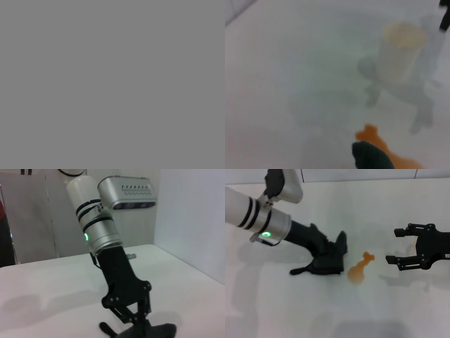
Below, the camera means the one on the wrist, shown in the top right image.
At full length, the white translucent cup @ (402,52) measures close to 10.2 cm.
The real-world width of the white translucent cup @ (402,52) is close to 5.4 cm.
